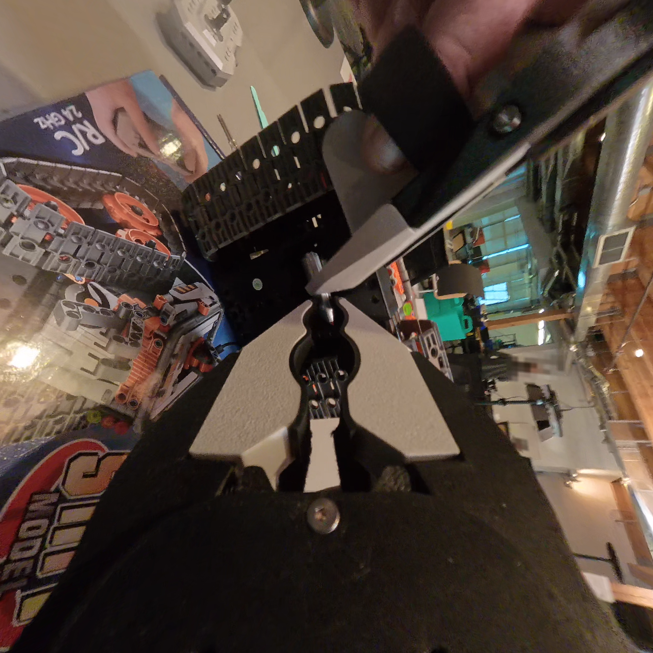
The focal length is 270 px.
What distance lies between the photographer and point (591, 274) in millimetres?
4417

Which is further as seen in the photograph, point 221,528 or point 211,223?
point 211,223

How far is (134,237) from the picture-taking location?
0.147m

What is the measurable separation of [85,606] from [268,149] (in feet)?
0.504

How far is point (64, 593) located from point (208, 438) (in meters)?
0.031

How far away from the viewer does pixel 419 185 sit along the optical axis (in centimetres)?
9.3

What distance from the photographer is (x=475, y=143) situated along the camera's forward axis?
7.8 cm

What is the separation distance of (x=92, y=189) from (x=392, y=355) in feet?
0.537

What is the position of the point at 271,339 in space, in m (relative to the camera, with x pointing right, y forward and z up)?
(-0.020, 0.100, -0.005)

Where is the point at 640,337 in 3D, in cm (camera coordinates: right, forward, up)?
(501.2, 437.6, -17.7)

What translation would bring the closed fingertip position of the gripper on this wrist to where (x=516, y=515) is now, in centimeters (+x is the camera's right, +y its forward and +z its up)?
(3.7, -9.9, -5.2)

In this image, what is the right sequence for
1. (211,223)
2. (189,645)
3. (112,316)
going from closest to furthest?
(189,645) → (112,316) → (211,223)

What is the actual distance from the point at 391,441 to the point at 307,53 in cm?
124.7

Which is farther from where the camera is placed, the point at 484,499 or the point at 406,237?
the point at 406,237

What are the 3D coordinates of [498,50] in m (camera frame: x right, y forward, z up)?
(0.048, 0.077, 0.078)

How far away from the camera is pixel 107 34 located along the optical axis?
0.704ft

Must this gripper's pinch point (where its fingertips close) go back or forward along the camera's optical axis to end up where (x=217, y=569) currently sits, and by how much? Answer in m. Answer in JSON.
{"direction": "back", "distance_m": 0.109}

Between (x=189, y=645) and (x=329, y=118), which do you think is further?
(x=329, y=118)

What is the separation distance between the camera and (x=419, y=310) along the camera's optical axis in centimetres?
222.0

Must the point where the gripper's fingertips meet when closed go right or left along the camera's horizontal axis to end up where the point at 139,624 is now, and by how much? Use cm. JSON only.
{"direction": "left", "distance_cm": 2.6}

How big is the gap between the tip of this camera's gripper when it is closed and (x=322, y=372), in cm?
4.6

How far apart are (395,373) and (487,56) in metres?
0.095

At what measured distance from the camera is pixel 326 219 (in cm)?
14.2

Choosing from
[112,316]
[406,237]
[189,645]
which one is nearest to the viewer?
[189,645]

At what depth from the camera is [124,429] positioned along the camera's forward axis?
126 mm

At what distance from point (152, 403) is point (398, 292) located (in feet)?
0.564

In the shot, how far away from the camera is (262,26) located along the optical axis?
432mm
